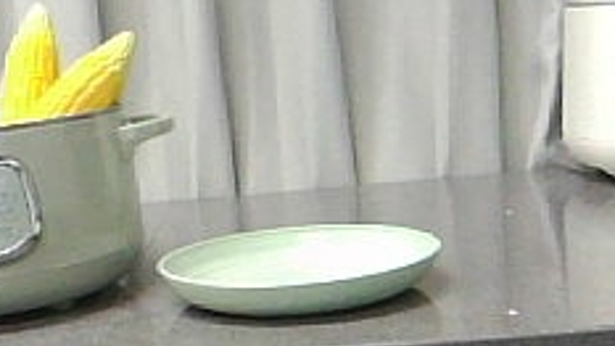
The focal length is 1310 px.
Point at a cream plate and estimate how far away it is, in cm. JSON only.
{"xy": [291, 260], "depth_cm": 98.0}
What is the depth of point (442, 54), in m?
1.349
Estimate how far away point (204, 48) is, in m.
1.348
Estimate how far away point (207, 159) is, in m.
1.388
